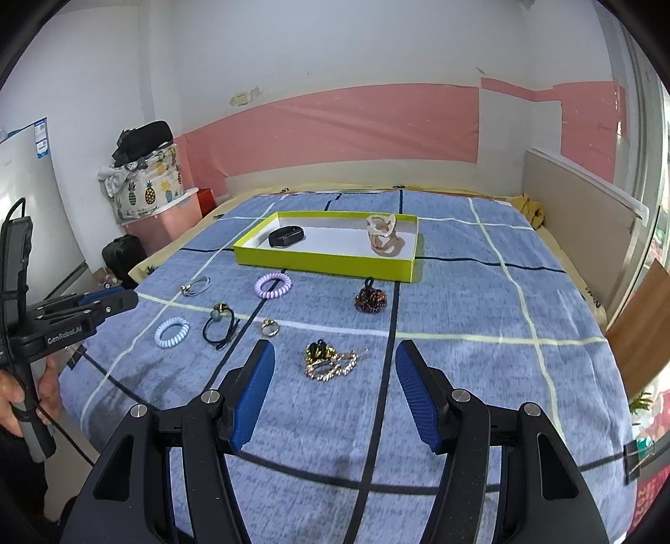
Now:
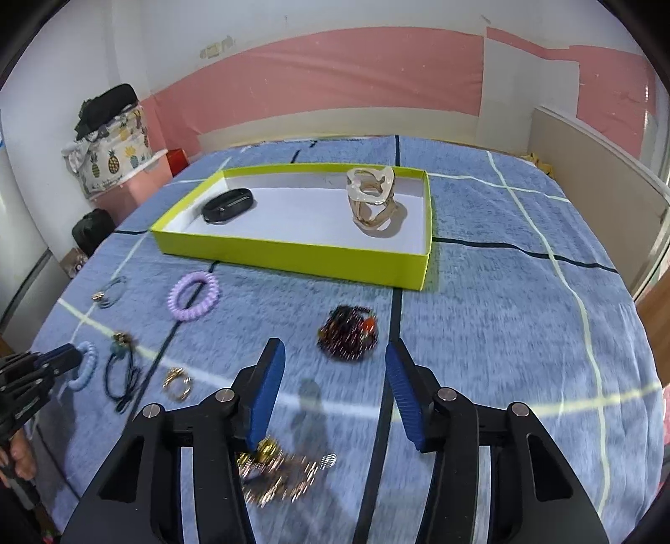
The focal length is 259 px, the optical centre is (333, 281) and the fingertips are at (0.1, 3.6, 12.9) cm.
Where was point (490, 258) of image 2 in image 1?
[456, 266]
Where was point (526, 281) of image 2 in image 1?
[478, 277]
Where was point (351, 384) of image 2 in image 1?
[373, 322]
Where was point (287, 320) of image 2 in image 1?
[336, 296]
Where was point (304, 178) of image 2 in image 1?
[337, 222]
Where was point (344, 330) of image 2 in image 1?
[368, 295]
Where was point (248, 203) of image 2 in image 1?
[300, 236]
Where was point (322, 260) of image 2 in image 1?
[354, 267]
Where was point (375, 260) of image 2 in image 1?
[384, 265]
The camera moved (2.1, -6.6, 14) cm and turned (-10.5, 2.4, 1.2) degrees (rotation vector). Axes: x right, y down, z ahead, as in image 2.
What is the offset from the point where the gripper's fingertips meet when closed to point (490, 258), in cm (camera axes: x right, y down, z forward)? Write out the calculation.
Match in image 1: (456, 266)
Lens distortion: too large to triangulate
Depth by eye ≈ 19.8 cm
Right of the camera ≈ 14.0 cm
Down from the camera ≈ -2.0 cm
From the fingertips = (right, down, depth) - fingertips = (14.0, -2.0, 19.8) - (0.1, 3.6, 12.9) = (13.9, -5.6, 6.9) cm
Between the fingers? no
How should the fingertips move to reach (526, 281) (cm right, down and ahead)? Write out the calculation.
Match in image 1: (478, 277)
Lens distortion: too large to triangulate
Depth by eye ≈ 17.5 cm
Right of the camera ≈ 16.5 cm
Down from the camera ≈ 0.0 cm
From the fingertips = (right, down, depth) - fingertips = (16.5, 0.0, 17.5) - (0.1, 3.6, 12.9) = (16.4, -3.6, 4.6) cm
Between the fingers? no
